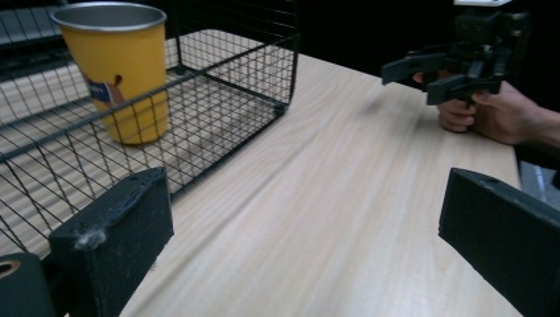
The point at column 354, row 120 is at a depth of 0.386 m.
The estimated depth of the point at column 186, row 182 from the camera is 0.253 m.
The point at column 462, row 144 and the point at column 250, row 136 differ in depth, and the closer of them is the point at column 250, row 136.
